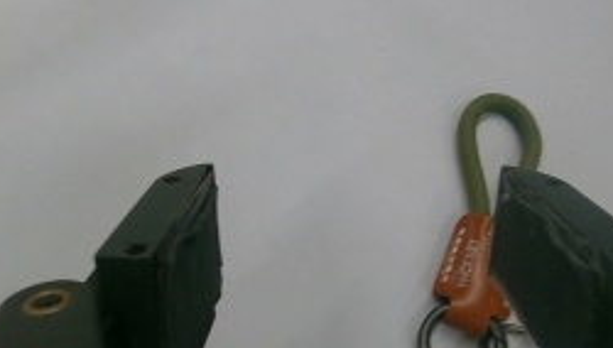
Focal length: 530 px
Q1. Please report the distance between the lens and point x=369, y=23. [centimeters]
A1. About 24.6 cm.

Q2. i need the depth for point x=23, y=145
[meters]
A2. Somewhere near 0.195 m.

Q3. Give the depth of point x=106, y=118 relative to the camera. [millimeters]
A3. 205 mm.

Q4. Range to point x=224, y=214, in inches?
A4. Approximately 7.4 in.

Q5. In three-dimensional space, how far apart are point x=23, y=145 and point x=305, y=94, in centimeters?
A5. Close to 10.6 cm.

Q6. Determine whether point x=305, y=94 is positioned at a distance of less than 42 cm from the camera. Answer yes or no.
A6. Yes

